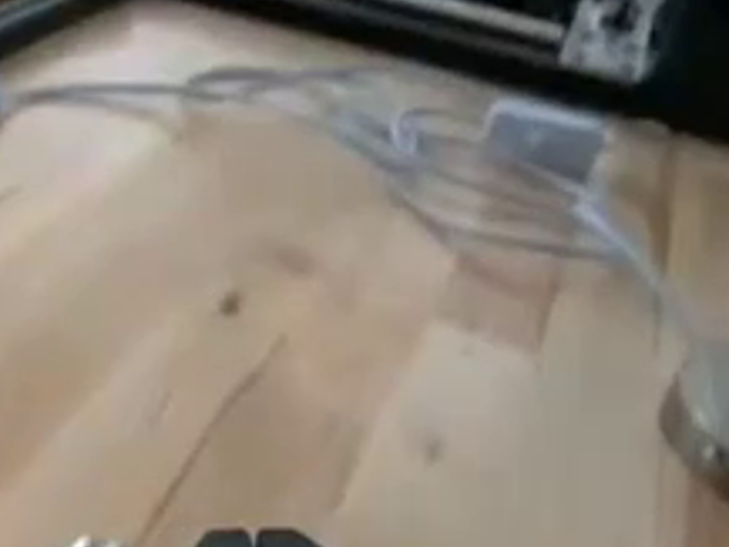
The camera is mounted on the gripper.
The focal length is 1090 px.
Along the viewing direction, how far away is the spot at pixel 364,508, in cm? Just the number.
32.8

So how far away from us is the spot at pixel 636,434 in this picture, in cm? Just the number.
40.1

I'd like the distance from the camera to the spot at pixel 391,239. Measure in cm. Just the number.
49.6

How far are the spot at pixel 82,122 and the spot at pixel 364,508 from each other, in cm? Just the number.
29.5

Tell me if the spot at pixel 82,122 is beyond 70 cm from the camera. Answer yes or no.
No

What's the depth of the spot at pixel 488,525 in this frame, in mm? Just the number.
336

